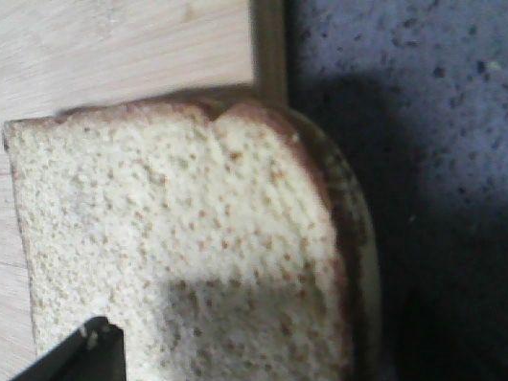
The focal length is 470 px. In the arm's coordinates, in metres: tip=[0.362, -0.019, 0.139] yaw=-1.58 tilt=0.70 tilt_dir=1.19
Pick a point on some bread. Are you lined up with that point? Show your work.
Bread: at (181, 220)
Where the gripper would land if lowered vertically: (260, 348)
Gap right in the image ~ -0.023 m
Gap up in the image ~ 0.031 m
Image right, in the arm's axes = (cos(yaw), sin(yaw)) = (cos(-1.58), sin(-1.58)) = (-0.009, -1.000)
Image up, in the arm's axes = (-sin(yaw), cos(yaw)) = (1.000, -0.009)
Move = gap right * image right + gap up * image up = -0.023 * (-0.009, -1.000) + 0.031 * (1.000, -0.009) = (0.031, 0.023) m
Target = tip + move = (0.362, -0.019) + (0.031, 0.023) = (0.393, 0.004) m
Length of the move = sqrt(0.031**2 + 0.023**2) = 0.039 m
Lined up (within 0.02 m)? 0.039 >= 0.02, so no
